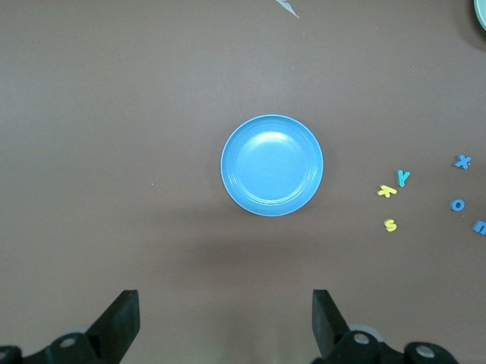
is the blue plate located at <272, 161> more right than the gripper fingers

yes

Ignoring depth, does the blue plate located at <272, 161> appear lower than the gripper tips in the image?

no

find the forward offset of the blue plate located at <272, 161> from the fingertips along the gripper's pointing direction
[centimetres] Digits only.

42.8

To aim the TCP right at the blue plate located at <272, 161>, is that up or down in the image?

up

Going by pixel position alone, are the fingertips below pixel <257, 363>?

no

